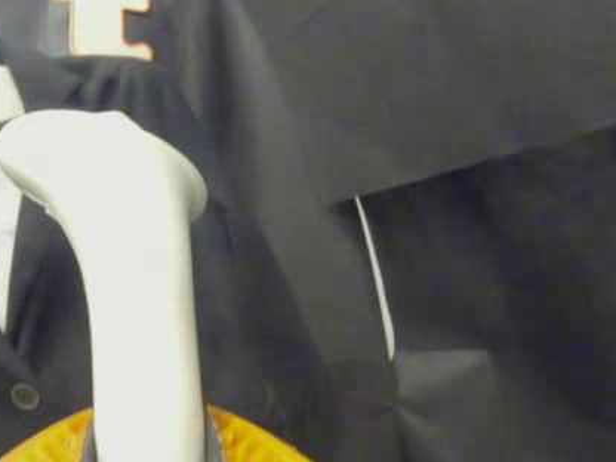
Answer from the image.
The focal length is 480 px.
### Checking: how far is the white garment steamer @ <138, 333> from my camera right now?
120 millimeters

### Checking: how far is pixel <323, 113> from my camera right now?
875 millimeters

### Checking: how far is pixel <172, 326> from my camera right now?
126 millimeters

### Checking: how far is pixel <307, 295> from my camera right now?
994 millimeters

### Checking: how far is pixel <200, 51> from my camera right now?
981 millimeters

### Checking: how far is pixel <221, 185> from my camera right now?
382 millimeters

